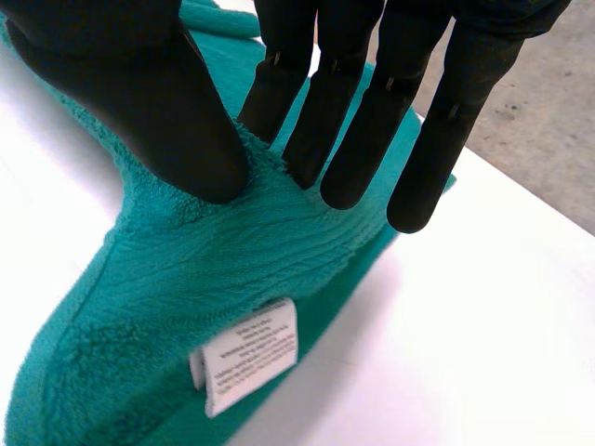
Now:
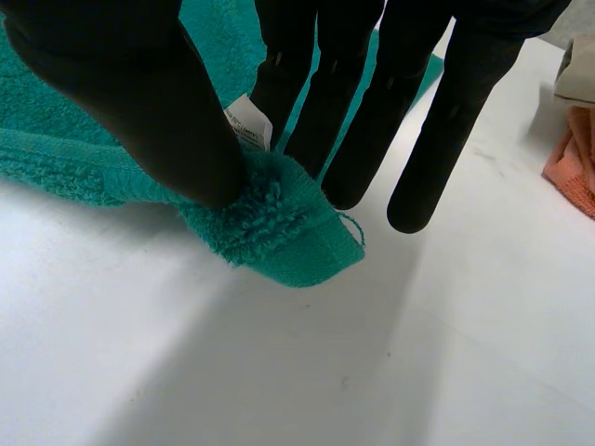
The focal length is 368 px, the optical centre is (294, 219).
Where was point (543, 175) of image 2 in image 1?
out of view
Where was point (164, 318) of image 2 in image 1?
out of view
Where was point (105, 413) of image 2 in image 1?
out of view
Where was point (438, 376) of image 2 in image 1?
out of view
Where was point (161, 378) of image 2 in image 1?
out of view
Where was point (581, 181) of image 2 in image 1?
out of view
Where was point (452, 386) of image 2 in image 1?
out of view
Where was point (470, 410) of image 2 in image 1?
out of view
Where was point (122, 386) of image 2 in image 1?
out of view
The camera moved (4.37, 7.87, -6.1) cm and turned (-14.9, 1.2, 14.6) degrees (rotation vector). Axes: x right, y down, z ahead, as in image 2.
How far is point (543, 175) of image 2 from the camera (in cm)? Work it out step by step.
Same point in image 1: out of view, so can't triangulate
Depth ≈ 26.9 cm
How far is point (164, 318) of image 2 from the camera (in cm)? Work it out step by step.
Same point in image 1: out of view, so can't triangulate
Depth ≈ 14.1 cm
